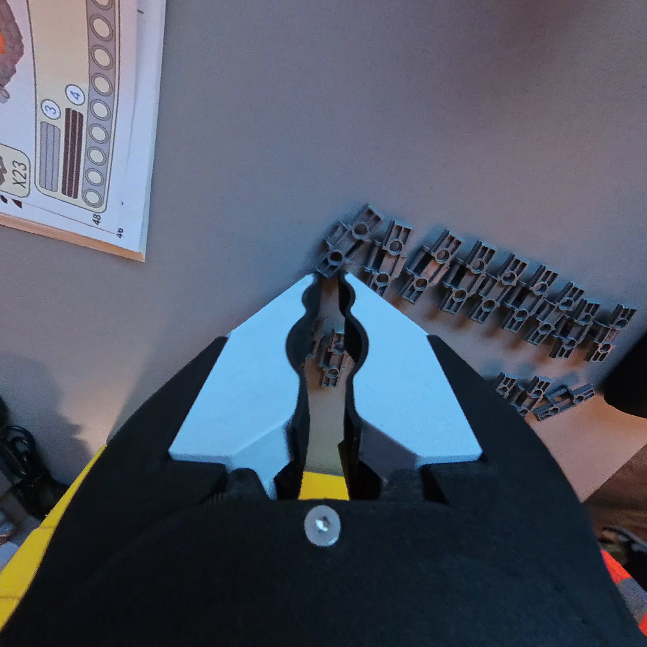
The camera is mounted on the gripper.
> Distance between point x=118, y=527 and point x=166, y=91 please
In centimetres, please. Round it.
13 cm
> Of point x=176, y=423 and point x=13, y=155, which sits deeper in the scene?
point x=13, y=155
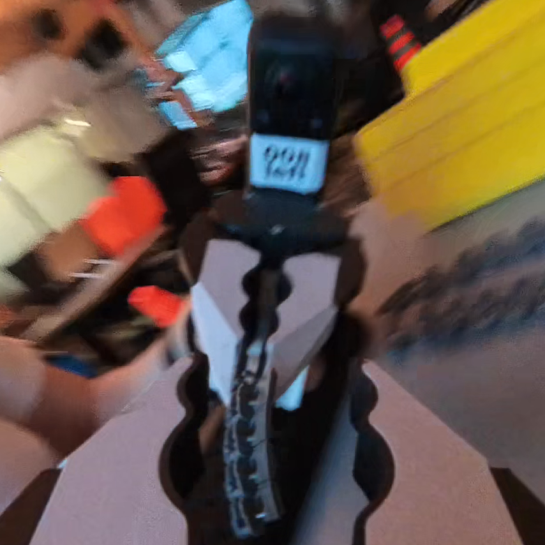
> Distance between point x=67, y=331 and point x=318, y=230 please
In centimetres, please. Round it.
265 cm
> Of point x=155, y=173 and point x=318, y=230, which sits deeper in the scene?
point x=155, y=173
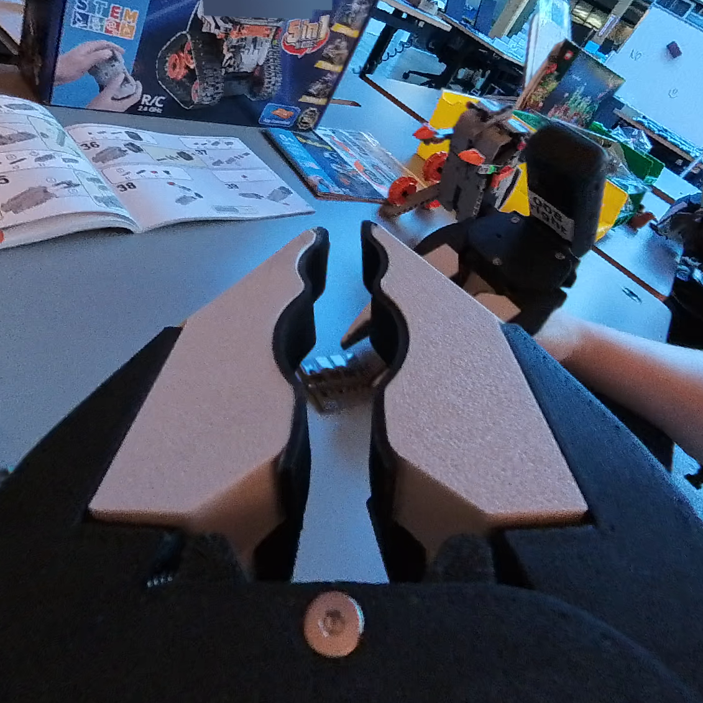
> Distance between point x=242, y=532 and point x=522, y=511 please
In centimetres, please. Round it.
4 cm
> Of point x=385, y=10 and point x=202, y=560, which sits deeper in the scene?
point x=385, y=10
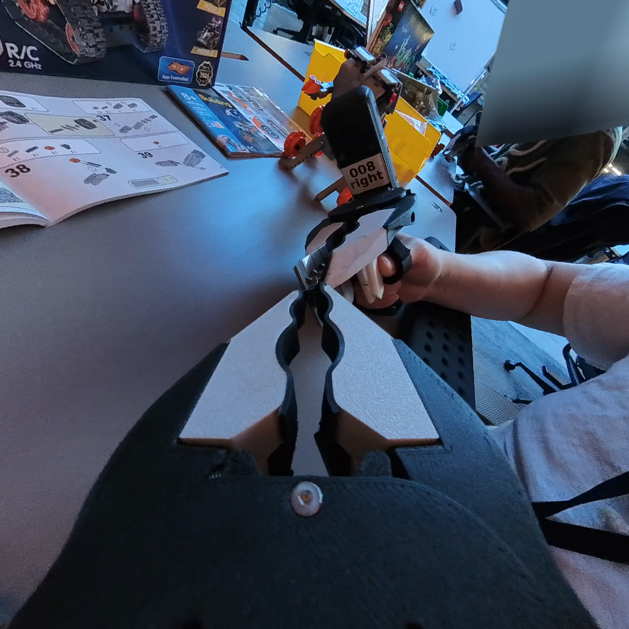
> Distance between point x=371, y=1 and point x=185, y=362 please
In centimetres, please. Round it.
141 cm
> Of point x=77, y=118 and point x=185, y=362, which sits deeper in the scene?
point x=77, y=118
